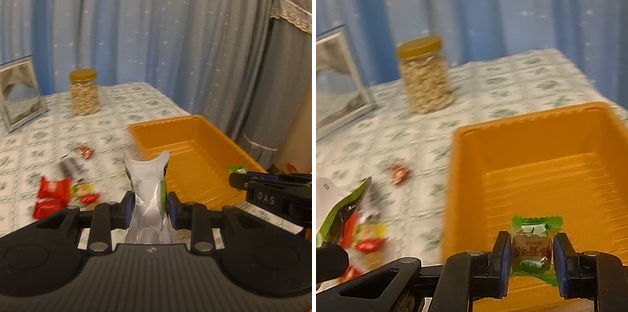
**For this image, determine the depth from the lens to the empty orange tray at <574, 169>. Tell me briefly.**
It's about 39.0 cm away.

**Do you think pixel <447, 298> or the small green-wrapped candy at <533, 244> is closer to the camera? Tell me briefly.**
Pixel <447, 298>, I think.

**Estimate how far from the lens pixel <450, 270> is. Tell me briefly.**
8.5 cm.

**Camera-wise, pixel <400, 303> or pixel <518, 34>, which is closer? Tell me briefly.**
The closer one is pixel <400, 303>.

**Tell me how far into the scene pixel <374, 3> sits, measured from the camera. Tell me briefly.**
Looks like 82.6 cm.

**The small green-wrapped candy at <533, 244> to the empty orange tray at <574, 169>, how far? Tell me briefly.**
Best guess: 27.8 cm.

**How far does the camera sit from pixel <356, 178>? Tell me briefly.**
Somewhere near 49.1 cm.

